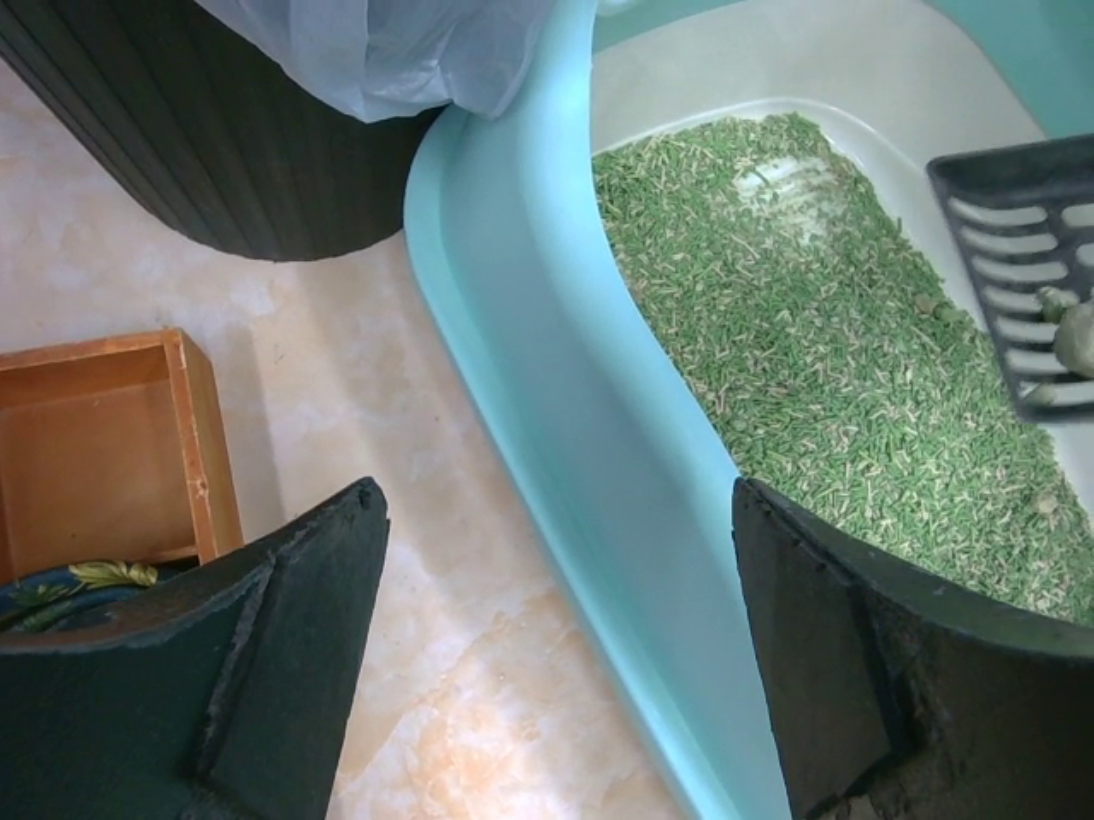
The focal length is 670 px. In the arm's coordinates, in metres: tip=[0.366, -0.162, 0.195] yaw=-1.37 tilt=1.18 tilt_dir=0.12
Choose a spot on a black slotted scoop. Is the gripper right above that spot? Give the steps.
Black slotted scoop: pixel (1016, 204)
Where the gripper would land: (488, 558)
Offset right in the picture ~ 0.165 m
Offset up in the picture ~ 0.111 m
Picture right, in the arm's axes = (cos(yaw), sin(yaw)) = (cos(-1.37), sin(-1.37)) = (0.199, -0.980)
Picture up, in the arm's axes = (-sin(yaw), cos(yaw)) = (0.980, 0.199)
Move = offset right * picture right + offset up * picture up = 0.165 * (0.199, -0.980) + 0.111 * (0.980, 0.199) = (0.142, -0.140) m
Goal = tip + move = (0.366, -0.162) + (0.142, -0.140) = (0.508, -0.302) m
Length of the move = sqrt(0.142**2 + (-0.140)**2) = 0.199 m
Lined up (within 0.02 m)? 0.199 >= 0.02, so no
